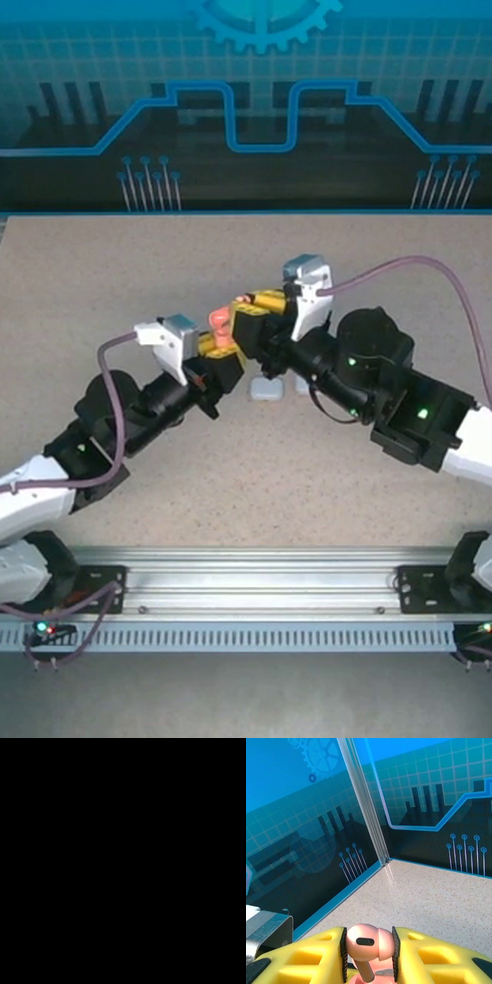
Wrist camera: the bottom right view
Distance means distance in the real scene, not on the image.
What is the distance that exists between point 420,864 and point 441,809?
0.800 ft

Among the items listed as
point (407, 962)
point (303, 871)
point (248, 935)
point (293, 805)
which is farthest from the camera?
point (303, 871)

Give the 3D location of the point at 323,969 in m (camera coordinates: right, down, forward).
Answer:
(-0.013, 0.031, 0.057)

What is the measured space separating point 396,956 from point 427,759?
2.048 feet

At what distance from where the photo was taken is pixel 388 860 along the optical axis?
3.128 ft

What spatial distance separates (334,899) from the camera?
79.6 centimetres

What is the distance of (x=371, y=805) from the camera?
837mm

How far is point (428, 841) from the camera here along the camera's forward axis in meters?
0.74

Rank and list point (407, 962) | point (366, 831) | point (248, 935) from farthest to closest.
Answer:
point (366, 831)
point (248, 935)
point (407, 962)

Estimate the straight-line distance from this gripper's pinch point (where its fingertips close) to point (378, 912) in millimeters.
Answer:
567

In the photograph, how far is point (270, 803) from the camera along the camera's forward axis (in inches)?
23.92

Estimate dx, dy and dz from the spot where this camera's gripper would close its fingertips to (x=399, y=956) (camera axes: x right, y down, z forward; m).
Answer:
(0.011, 0.001, -0.016)

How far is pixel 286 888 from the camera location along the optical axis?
67.9 centimetres

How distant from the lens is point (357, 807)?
83.1 centimetres

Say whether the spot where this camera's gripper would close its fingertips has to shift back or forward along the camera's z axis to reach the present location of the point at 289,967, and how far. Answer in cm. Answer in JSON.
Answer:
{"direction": "back", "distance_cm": 3.5}

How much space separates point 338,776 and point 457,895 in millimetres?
582

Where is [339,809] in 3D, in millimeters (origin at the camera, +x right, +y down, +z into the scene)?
(-114, -197, 775)

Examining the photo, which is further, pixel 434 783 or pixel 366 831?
pixel 366 831

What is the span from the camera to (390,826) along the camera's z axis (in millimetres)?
839

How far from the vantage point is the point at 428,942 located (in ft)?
0.24

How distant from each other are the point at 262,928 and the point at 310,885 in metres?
0.64

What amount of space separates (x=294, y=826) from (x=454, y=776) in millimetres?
513

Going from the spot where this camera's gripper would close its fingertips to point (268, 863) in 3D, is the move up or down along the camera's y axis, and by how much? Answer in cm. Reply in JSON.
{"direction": "up", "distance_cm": 3.0}

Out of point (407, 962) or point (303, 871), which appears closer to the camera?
point (407, 962)

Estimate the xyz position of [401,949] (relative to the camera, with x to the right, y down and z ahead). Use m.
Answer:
(0.012, 0.032, 0.071)

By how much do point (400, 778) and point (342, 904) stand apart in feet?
1.61

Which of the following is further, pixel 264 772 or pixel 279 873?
pixel 279 873
